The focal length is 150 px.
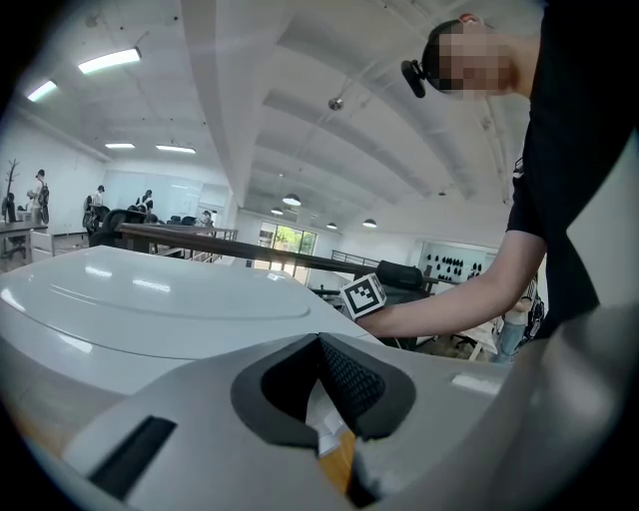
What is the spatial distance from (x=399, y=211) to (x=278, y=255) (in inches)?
220.39

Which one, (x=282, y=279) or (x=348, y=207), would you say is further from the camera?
(x=348, y=207)

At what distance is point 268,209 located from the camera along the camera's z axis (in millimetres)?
5757

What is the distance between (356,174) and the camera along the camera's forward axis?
445.3 cm

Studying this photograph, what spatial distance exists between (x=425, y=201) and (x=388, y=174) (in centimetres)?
176.2

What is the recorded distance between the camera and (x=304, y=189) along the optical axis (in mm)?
5614

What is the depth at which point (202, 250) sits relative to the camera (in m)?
0.692

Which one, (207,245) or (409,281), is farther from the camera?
(409,281)

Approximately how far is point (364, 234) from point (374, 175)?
2286 millimetres

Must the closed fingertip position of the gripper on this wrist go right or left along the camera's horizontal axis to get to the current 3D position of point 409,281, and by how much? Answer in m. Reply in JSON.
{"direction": "right", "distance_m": 0.677}

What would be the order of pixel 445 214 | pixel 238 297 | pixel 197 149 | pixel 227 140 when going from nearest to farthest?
pixel 238 297 → pixel 227 140 → pixel 197 149 → pixel 445 214

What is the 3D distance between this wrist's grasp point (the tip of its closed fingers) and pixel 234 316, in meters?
0.099

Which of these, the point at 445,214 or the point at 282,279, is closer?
the point at 282,279

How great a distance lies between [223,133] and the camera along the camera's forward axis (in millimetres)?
1310

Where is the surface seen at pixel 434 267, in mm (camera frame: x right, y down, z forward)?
(4350, 397, 4847)

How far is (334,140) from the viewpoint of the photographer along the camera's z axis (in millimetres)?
3106

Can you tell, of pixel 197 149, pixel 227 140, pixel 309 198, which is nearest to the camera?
pixel 227 140

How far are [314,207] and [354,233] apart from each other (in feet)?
6.397

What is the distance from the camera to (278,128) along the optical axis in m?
2.908

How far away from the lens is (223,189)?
424.4 cm

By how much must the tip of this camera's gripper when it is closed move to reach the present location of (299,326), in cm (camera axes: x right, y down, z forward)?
(-2.9, 2.0, 4.0)

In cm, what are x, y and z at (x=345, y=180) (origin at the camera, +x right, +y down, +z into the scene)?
(88.5, -253.1, 456.9)

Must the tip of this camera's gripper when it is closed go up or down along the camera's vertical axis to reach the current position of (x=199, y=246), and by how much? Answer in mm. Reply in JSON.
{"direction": "up", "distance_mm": 114}

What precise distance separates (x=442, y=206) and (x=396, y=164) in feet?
7.305

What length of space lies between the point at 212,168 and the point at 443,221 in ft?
24.892

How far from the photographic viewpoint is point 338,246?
6065 mm

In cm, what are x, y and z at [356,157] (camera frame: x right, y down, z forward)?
(103.6, -273.6, 360.1)
